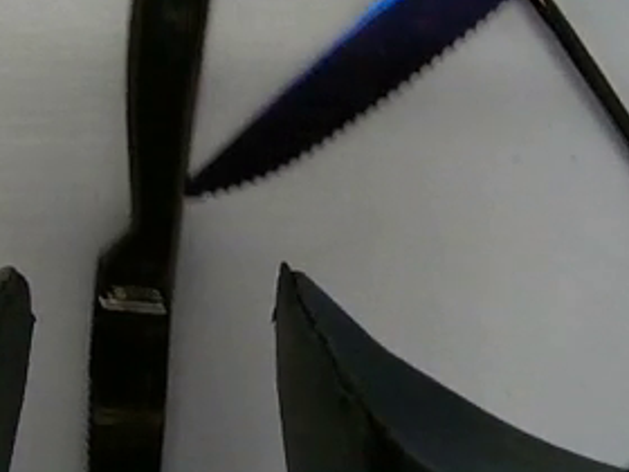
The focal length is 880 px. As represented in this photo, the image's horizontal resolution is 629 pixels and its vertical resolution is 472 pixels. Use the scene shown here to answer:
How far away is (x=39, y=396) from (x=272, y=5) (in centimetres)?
10.9

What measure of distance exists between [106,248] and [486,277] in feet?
0.30

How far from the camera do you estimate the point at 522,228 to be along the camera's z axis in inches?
8.75

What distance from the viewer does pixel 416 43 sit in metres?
0.20

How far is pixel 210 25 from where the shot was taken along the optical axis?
19.3 cm

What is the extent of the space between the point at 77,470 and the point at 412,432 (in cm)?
15.7

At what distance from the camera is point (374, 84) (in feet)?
0.66

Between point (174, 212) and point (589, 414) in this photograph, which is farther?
point (589, 414)

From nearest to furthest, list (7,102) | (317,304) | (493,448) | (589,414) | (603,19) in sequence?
(493,448) → (317,304) → (7,102) → (603,19) → (589,414)

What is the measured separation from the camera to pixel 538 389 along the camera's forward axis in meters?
0.24

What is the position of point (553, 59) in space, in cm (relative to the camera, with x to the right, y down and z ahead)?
(5.5, -4.1, 21.1)

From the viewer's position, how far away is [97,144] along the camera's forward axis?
19.6 centimetres

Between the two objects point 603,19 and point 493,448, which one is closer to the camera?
point 493,448

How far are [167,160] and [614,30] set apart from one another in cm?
10.7

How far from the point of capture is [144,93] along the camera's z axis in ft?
0.63

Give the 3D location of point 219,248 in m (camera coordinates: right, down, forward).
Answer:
(-0.023, 0.003, 0.209)

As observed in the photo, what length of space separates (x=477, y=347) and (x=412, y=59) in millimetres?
76

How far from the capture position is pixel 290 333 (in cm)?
13.0

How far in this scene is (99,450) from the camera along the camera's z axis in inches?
8.53

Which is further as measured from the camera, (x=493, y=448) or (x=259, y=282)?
(x=259, y=282)

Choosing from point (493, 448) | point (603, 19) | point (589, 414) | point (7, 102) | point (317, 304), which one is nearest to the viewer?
point (493, 448)

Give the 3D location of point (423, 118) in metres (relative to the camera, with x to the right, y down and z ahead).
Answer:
(0.025, -0.028, 0.209)
